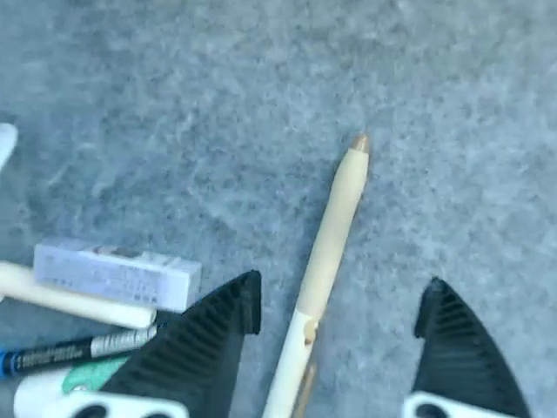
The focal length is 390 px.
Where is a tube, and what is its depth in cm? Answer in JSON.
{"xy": [48, 387], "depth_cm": 15.9}
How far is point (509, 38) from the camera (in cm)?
13.8
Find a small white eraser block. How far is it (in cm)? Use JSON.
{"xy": [117, 271], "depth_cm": 15.0}
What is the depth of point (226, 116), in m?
0.150
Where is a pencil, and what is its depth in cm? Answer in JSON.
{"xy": [330, 248], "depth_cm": 14.9}
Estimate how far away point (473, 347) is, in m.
0.092
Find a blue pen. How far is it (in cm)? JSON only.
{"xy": [70, 353], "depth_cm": 15.9}
